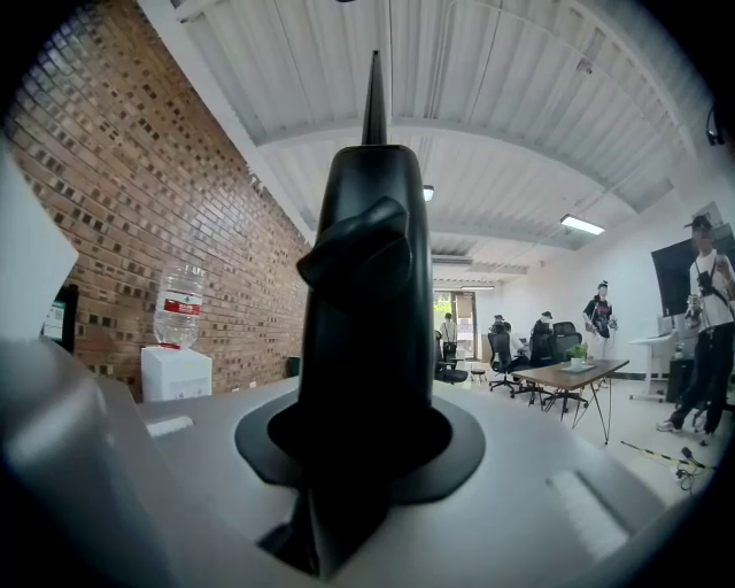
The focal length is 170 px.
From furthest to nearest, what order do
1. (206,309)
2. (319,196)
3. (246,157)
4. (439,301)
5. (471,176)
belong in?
(439,301)
(319,196)
(471,176)
(246,157)
(206,309)

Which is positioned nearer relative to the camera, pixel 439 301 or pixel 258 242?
pixel 258 242

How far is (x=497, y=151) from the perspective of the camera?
3.702 feet

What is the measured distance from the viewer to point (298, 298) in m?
2.151

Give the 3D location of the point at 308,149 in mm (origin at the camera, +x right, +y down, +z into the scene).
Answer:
(-559, -1317, 1333)

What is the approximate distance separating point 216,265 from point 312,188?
144.9 centimetres

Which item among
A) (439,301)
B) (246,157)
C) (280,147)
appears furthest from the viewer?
(439,301)

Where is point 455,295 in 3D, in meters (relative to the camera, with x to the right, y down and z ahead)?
(2.153, 0.158, 3.998)

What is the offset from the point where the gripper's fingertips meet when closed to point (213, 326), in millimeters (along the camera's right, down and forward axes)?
(-1016, 195, 806)

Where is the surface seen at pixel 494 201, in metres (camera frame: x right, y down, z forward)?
(1.615, -1.120, 1.787)

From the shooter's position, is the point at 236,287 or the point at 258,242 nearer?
the point at 236,287

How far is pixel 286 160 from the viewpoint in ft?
4.655

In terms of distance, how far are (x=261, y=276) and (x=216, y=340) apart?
68.8 centimetres

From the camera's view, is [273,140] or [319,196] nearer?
[273,140]

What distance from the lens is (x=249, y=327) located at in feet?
4.221

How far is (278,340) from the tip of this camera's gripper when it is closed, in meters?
1.935

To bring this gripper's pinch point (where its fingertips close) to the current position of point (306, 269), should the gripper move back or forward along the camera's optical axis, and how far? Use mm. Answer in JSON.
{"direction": "back", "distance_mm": 46}

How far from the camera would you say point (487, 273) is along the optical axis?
3591mm

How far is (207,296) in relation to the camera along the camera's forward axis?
34.40 inches

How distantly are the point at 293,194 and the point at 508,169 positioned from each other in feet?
8.128

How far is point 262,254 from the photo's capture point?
4.708ft

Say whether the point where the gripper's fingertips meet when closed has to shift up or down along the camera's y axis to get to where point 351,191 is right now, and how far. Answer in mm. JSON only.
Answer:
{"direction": "up", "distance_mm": 101}

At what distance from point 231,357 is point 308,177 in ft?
6.251

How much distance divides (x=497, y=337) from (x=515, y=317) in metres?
1.816

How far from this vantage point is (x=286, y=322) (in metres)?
1.891

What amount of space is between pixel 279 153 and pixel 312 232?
126.9cm

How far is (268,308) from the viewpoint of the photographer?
1.550 meters
